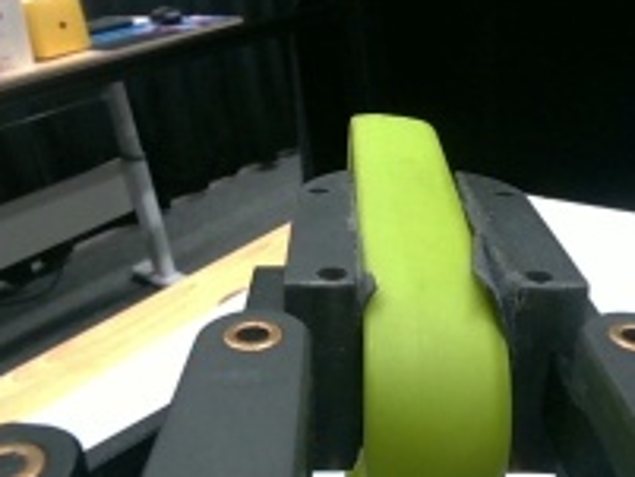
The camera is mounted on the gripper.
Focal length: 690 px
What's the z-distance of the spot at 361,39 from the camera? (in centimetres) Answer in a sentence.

Looking through the camera, the spot at 361,39 is about 144.9 cm away.

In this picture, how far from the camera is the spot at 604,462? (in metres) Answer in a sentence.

In this image, the depth of the spot at 604,462 is roughly 0.074 m.

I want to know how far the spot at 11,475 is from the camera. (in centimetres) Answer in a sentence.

From the lens, the spot at 11,475 is about 6.2 cm away.

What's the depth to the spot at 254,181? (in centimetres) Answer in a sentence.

The z-distance from the camera to the spot at 254,181 is 260.6 cm.

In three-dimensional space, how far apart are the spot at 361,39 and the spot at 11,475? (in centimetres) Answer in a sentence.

The spot at 11,475 lies at a distance from the spot at 361,39 of about 146.0 cm.

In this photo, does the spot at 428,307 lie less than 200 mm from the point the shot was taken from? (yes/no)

yes

